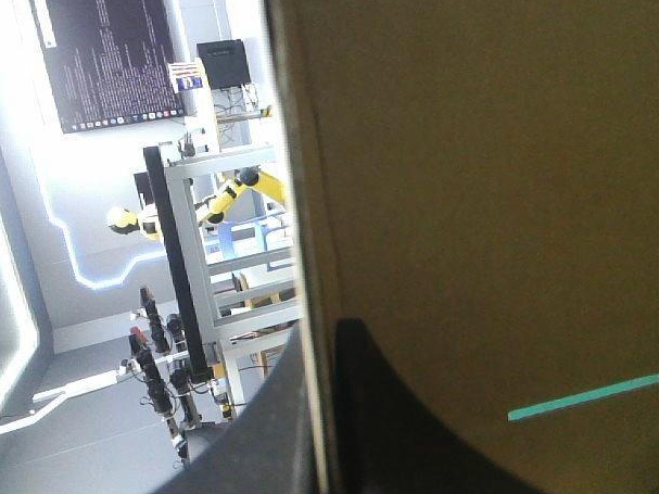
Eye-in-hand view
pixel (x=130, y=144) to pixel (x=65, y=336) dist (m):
1.8
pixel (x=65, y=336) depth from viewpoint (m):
4.8
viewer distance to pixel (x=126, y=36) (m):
4.3
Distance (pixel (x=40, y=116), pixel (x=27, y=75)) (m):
0.3
